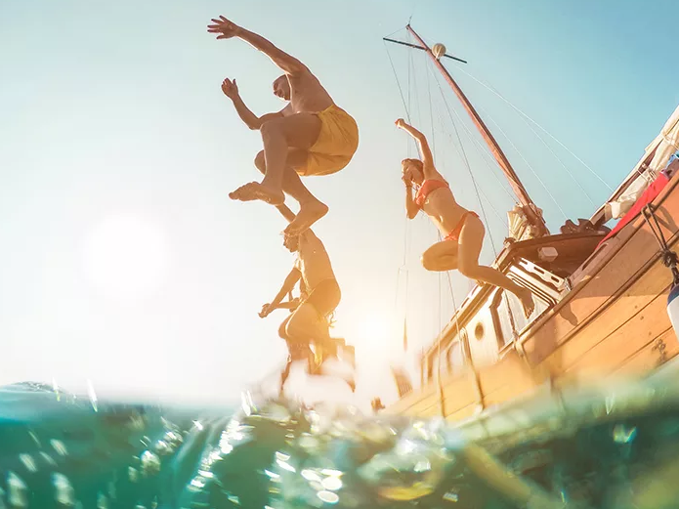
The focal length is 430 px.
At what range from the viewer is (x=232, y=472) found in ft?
3.32

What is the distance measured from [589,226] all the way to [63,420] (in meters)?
6.52

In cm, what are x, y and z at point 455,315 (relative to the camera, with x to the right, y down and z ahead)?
(181, 94, 674)

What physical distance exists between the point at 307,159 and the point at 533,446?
6.87 ft

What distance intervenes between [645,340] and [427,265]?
73.5 inches

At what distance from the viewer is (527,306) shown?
4.86 metres

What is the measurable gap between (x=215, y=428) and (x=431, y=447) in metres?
0.62

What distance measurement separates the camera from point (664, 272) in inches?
102

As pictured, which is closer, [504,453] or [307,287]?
[504,453]

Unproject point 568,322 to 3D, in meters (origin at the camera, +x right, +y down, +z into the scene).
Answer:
(1.77, 0.53, 3.34)

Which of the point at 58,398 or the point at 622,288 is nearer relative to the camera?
the point at 58,398

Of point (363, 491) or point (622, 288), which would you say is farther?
point (622, 288)

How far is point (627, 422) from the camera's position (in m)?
0.97

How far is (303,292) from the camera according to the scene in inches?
143

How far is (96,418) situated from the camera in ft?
3.53

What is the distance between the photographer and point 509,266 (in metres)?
5.34

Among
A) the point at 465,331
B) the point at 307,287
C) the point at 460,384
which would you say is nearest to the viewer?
the point at 307,287

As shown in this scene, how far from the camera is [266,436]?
1182mm

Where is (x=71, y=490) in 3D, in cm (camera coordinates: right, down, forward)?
(-52, 46, 84)

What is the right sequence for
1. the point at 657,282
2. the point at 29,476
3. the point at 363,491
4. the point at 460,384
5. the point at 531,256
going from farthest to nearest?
the point at 531,256 → the point at 460,384 → the point at 657,282 → the point at 363,491 → the point at 29,476

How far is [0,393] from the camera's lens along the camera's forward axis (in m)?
1.11

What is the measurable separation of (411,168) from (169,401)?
141 inches

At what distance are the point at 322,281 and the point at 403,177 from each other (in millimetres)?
1686
